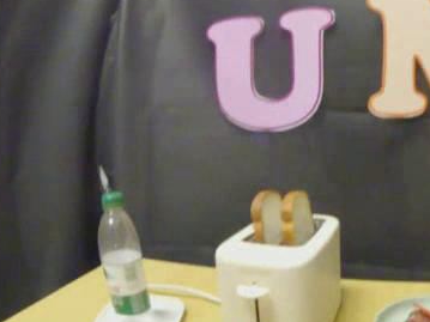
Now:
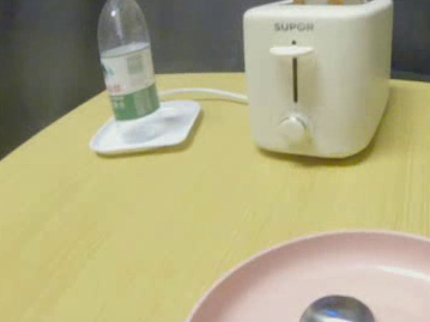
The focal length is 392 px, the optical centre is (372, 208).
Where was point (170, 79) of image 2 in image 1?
[157, 269]
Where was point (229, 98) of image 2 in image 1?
[207, 299]
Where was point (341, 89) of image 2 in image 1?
[294, 316]
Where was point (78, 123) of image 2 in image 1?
[79, 298]
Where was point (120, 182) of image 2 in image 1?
out of view
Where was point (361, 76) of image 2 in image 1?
[310, 302]
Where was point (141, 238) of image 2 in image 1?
out of view
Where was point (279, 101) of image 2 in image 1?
out of view
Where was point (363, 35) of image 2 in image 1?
[310, 271]
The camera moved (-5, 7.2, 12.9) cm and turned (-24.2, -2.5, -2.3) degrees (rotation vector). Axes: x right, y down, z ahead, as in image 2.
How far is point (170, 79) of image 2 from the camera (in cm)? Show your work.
Same point in image 1: (157, 269)
Lens distortion: too large to triangulate
Depth by eye ~ 63.2 cm
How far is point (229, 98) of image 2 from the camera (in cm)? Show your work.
Same point in image 1: (207, 299)
Lens distortion: too large to triangulate
Depth by eye ~ 53.5 cm
